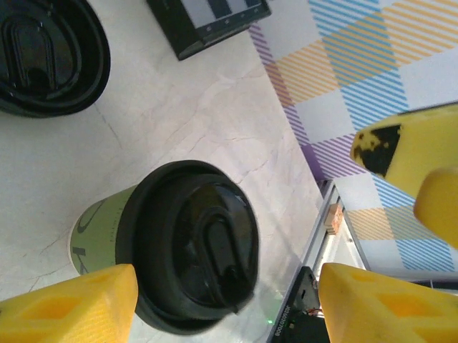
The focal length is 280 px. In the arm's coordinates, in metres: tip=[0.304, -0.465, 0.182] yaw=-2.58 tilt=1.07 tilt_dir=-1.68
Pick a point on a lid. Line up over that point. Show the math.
Lid: at (54, 51)
Going straight down, the gripper lands at: (156, 275)
Error right in the picture ≈ -0.035 m
Error up in the picture ≈ 0.142 m
Picture right, in the arm's axes = (cos(yaw), sin(yaw)) = (cos(-2.58), sin(-2.58)) = (-0.846, -0.533)
Picture up, in the arm's axes = (-sin(yaw), cos(yaw)) = (0.533, -0.846)
Move = error right · picture right + error up · picture up = -0.035 · (-0.846, -0.533) + 0.142 · (0.533, -0.846) = (0.105, -0.101) m
Goal = tip + move = (0.304, -0.465) + (0.105, -0.101) = (0.409, -0.566) m
Distance to move = √(0.105² + (-0.101)²) = 0.146 m
Lined up before the move (within 0.02 m)? 0.146 ≥ 0.02, so no
